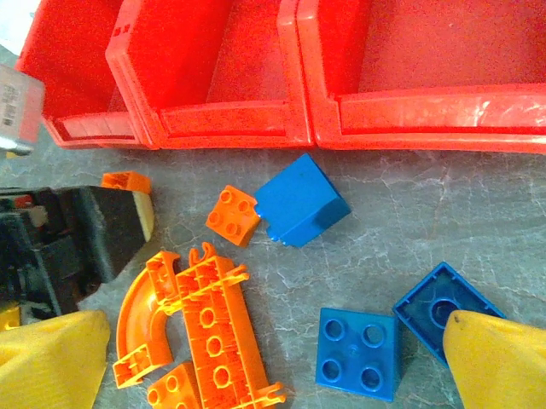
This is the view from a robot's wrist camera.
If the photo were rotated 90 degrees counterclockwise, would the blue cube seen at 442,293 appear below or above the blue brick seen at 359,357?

above

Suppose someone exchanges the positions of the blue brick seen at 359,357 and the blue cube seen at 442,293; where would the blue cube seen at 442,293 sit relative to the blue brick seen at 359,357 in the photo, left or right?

left

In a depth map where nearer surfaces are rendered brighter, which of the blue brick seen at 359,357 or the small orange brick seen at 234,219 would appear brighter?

the blue brick

